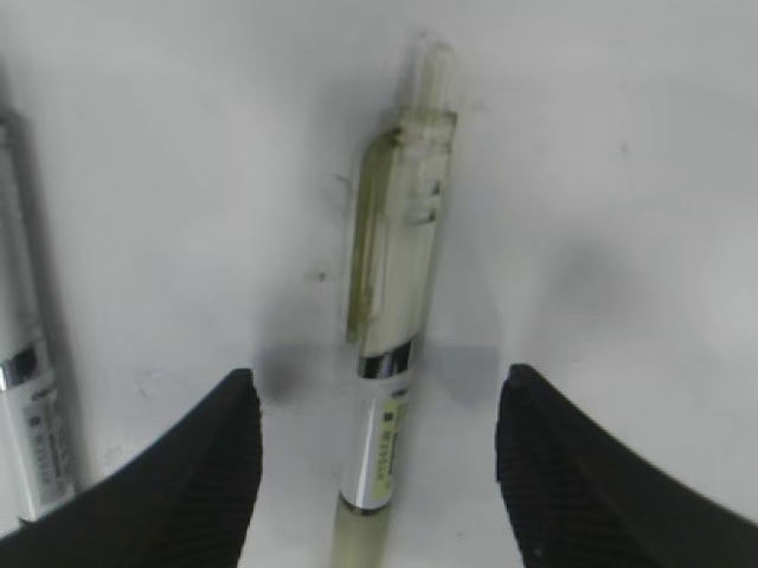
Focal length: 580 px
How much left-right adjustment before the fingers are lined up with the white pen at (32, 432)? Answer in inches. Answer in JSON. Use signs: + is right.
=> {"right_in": -2.7}
